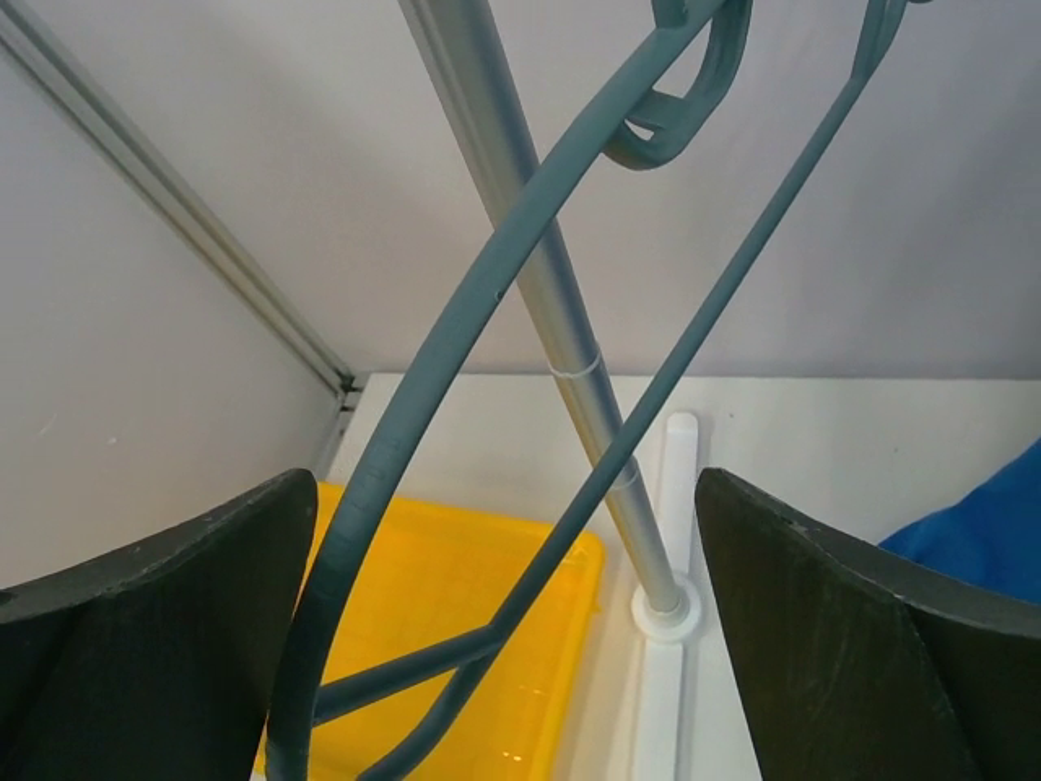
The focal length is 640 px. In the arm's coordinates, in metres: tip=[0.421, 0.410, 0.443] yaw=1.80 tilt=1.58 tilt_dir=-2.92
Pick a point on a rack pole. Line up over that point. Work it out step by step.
Rack pole: at (452, 31)
Where the gripper would land: (504, 482)
Offset right in the picture: about 0.011 m (measured parallel to the ground, though from here the point appears left of the landing spot)
Offset up in the picture: about 0.079 m
Picture right, in the arm's axes = (cos(yaw), sin(yaw)) = (cos(1.80), sin(1.80)) = (-0.227, 0.974)
Picture up, in the arm's axes = (-sin(yaw), cos(yaw)) = (-0.974, -0.227)
Move = offset right * picture right + offset up * picture up = 0.011 * (-0.227, 0.974) + 0.079 * (-0.974, -0.227) = (-0.079, -0.007) m
Goal = tip + move = (0.421, 0.410) + (-0.079, -0.007) = (0.342, 0.403) m
Length of the move = sqrt((-0.079)^2 + (-0.007)^2) = 0.079 m
Lined up already (within 0.02 m)? 0.079 >= 0.02, so no
